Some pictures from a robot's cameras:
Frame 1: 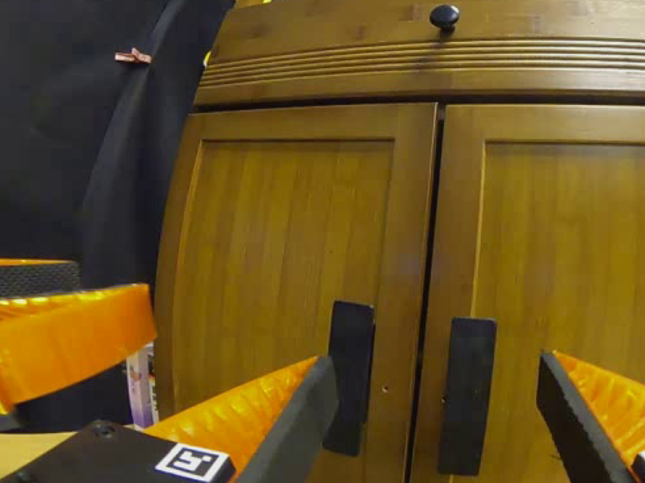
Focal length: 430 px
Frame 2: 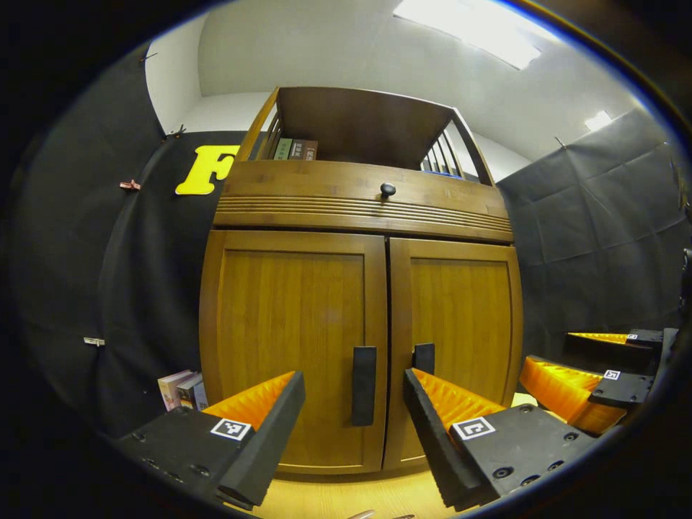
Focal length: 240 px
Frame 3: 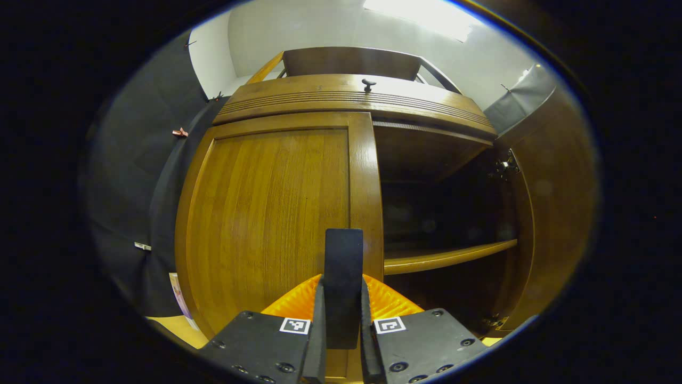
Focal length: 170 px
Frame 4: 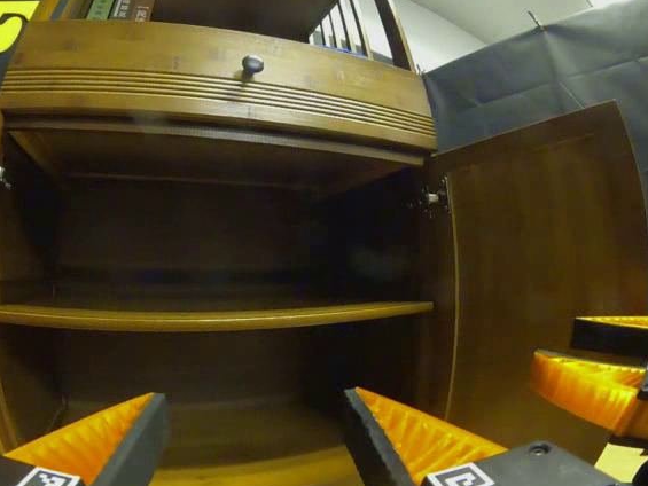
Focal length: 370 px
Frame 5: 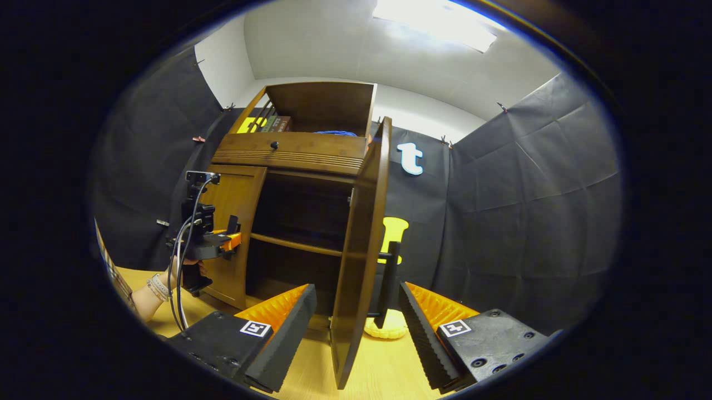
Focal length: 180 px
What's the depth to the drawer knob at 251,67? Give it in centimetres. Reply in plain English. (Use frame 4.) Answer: The drawer knob at 251,67 is at a depth of 37.3 centimetres.
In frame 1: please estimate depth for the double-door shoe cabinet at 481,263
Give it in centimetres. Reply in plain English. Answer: The double-door shoe cabinet at 481,263 lies at roughly 29.0 centimetres from the camera.
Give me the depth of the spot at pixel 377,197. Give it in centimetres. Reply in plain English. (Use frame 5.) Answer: Judging by eye, the spot at pixel 377,197 is 17.3 centimetres from the camera.
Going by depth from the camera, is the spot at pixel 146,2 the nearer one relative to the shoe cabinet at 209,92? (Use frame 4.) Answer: no
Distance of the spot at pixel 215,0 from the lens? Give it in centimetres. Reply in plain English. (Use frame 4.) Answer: Along the camera's viewing axis, the spot at pixel 215,0 is 69.3 centimetres out.
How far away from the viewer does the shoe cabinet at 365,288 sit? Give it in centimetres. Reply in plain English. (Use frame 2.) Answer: The camera is separated from the shoe cabinet at 365,288 by 33.8 centimetres.
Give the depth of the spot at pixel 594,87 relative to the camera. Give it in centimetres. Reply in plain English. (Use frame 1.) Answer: Seen from the camera, the spot at pixel 594,87 lies at a depth of 25.2 centimetres.
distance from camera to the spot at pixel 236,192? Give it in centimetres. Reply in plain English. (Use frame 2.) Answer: The camera sees the spot at pixel 236,192 at a depth of 35.4 centimetres.
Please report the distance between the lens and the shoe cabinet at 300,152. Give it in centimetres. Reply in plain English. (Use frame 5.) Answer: Seen from the camera, the shoe cabinet at 300,152 lies at a depth of 51.0 centimetres.
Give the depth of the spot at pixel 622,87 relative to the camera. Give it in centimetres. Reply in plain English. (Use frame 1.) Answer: The distance between the lens and the spot at pixel 622,87 is 24.1 centimetres.
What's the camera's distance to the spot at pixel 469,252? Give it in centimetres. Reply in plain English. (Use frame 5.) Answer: The photo places the spot at pixel 469,252 at a depth of 80.6 centimetres.
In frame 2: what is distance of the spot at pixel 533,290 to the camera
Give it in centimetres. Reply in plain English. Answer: The scene depth at the spot at pixel 533,290 is 87.3 centimetres.
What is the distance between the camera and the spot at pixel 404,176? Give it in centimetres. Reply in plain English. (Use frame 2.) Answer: Looking through the camera, the spot at pixel 404,176 is about 40.4 centimetres away.
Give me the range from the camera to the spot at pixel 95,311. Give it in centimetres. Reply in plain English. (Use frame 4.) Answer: The camera's distance to the spot at pixel 95,311 comes out to 34.5 centimetres.
